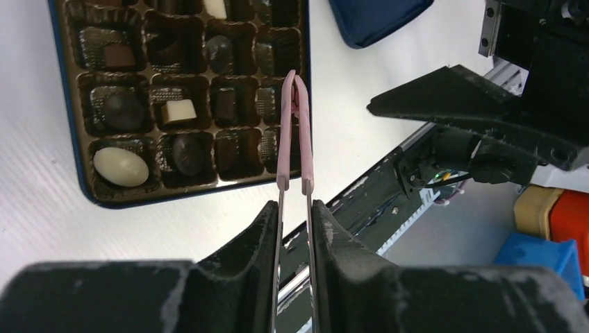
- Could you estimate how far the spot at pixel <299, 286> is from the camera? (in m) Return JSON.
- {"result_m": 0.370}
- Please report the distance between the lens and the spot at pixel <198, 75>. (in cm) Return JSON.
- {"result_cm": 23.0}
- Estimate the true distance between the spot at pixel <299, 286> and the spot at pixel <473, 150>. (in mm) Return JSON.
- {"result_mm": 299}
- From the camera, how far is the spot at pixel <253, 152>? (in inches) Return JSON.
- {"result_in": 11.0}
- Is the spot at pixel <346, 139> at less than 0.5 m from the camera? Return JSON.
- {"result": true}
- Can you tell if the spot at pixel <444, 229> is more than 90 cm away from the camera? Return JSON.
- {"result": false}
